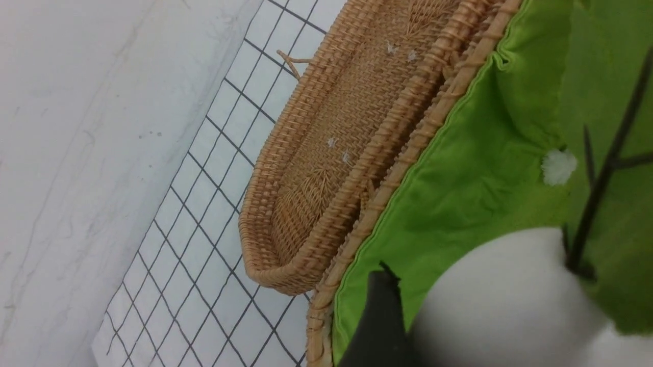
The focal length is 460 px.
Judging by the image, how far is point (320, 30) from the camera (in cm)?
46.6

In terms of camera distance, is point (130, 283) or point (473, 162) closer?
point (473, 162)

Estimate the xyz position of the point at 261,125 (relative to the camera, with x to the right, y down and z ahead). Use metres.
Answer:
(-0.074, -0.069, 0.498)

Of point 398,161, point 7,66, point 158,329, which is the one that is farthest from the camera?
point 158,329

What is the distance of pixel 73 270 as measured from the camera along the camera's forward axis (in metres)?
0.556

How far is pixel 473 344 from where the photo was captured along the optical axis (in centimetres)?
8.3

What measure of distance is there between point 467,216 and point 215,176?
35.5cm

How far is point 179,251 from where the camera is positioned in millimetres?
556

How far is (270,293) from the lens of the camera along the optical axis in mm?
438

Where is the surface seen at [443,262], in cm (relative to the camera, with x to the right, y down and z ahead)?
(6.2, 4.1, 25.4)

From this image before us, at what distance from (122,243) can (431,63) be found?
0.477 metres

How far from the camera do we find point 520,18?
0.187 metres

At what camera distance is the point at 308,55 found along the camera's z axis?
0.471m

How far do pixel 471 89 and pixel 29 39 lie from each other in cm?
39.9

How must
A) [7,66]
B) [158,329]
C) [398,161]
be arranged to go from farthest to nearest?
1. [158,329]
2. [7,66]
3. [398,161]

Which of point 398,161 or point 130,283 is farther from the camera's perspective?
point 130,283

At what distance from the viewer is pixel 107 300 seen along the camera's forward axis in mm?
611

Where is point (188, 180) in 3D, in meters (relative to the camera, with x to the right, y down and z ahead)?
(-0.176, -0.010, 0.572)

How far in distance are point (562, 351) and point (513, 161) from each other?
179 mm

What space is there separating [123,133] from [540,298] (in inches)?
20.06

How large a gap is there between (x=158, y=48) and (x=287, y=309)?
300mm

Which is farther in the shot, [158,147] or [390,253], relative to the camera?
[158,147]

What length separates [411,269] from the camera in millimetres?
251
